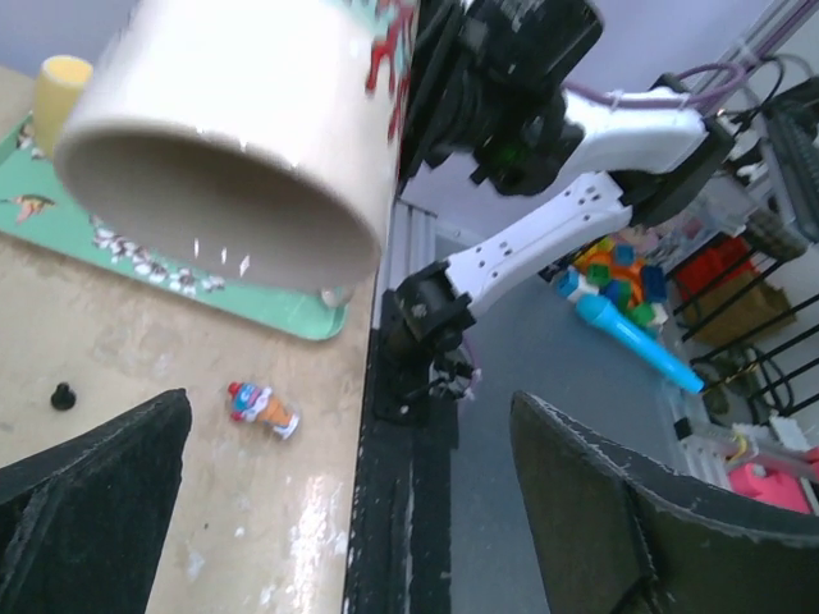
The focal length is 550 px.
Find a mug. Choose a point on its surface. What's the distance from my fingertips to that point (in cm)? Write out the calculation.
Where the fingertips would meet: pixel (348, 402), depth ≈ 14.8 cm
Mug: pixel (65, 70), depth ≈ 61.4 cm
Ahead = object depth − fingertip depth = 61.4 − 14.8 = 46.6 cm
Right of the fingertips ≈ -34.5 cm
Down from the fingertips ≈ -29.6 cm
Straight-line distance = √(ahead² + right² + down²) = √(46.6² + (-34.5)² + (-29.6)²) = 65.1 cm
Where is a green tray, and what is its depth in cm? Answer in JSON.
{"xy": [13, 198], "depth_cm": 61.1}
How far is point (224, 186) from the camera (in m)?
0.175
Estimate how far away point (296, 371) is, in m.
0.635
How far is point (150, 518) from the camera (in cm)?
11.9
